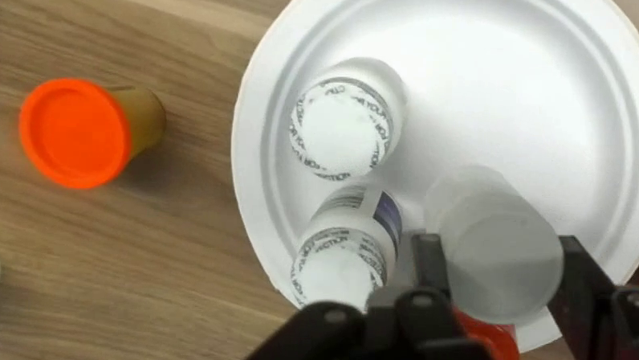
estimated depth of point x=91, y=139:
0.288 metres
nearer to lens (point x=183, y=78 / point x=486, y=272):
point x=486, y=272
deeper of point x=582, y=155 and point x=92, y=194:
point x=92, y=194
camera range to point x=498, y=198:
0.165 metres
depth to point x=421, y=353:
0.099 metres
